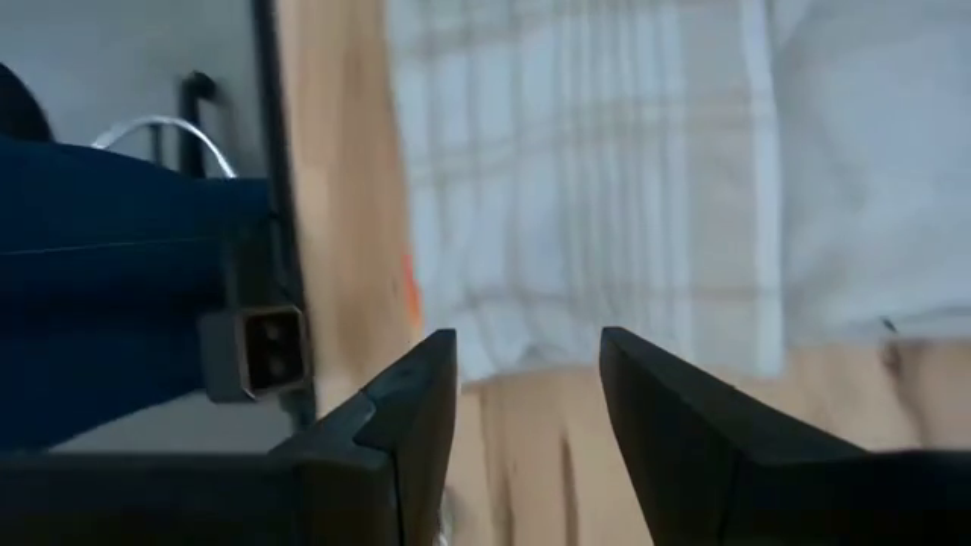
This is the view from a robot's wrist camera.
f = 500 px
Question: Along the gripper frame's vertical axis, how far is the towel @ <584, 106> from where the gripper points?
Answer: 0.048 meters up

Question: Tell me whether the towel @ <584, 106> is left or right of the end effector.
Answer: right

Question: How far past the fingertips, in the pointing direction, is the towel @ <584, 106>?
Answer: ~0.114 meters

